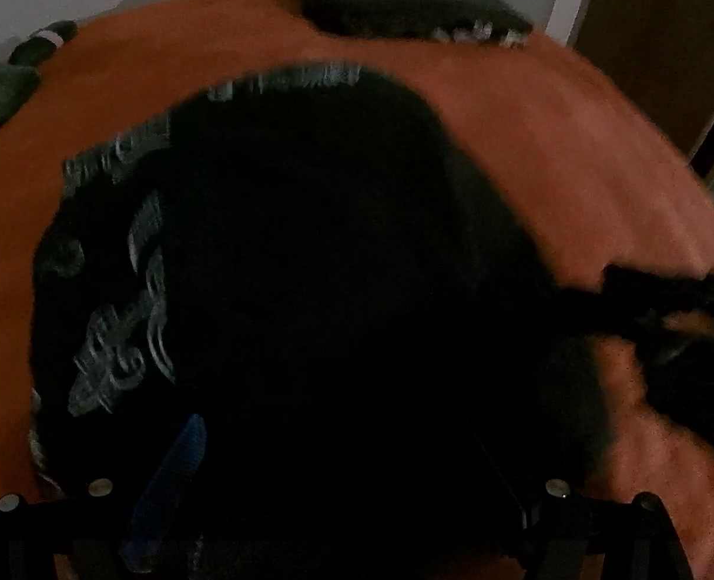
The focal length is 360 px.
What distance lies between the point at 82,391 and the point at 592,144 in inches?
18.89

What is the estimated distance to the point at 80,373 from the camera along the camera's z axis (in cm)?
14.4

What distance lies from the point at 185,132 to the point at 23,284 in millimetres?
152

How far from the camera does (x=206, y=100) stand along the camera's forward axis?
22.8 cm

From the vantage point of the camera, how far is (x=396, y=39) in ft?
1.251

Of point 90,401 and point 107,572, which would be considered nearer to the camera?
point 107,572

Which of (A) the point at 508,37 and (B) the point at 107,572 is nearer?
(B) the point at 107,572

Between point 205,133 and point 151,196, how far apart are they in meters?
0.056

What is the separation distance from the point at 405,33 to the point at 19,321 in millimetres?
501

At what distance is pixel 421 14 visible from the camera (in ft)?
1.200

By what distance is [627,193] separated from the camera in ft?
0.919

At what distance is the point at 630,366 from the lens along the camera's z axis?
180 millimetres

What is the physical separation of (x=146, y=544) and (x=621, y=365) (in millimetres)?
246

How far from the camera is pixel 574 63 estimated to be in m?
0.471

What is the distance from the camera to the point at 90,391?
14.0 cm

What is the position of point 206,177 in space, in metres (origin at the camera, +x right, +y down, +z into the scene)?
(-0.082, -0.063, 0.183)

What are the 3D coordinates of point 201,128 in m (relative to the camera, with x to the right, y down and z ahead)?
(-0.099, -0.106, 0.204)

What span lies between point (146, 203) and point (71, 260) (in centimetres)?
6.4

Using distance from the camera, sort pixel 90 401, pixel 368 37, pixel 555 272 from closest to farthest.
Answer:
pixel 90 401
pixel 555 272
pixel 368 37

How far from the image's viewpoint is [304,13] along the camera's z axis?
418mm

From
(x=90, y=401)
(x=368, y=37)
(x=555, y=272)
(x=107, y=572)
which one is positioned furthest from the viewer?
(x=368, y=37)

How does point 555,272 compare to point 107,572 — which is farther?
point 555,272

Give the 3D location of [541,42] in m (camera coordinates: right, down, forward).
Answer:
(0.355, -0.465, 0.497)
